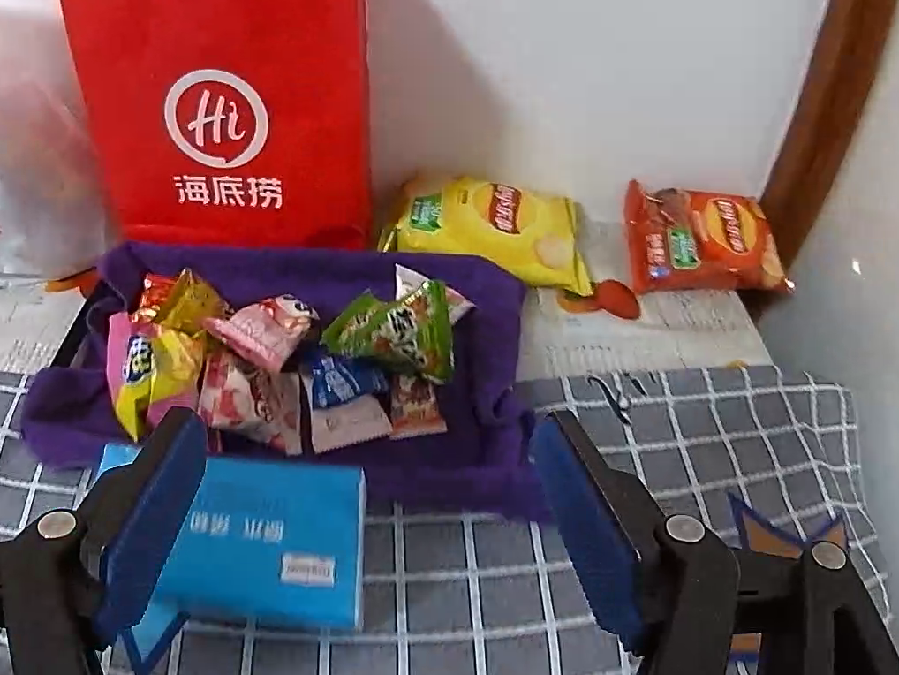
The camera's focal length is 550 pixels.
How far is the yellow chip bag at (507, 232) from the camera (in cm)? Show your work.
True span ≈ 16.5 cm
Edges: (400, 208), (577, 248)
Apparent span = √((577 − 400)² + (248 − 208)²) = 181 px
Distance = focal length × true span / apparent span = 550 × 16.5 / 181 = 50.1 cm
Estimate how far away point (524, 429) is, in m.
0.32
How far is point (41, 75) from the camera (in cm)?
45.1
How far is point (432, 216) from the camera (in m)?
0.47
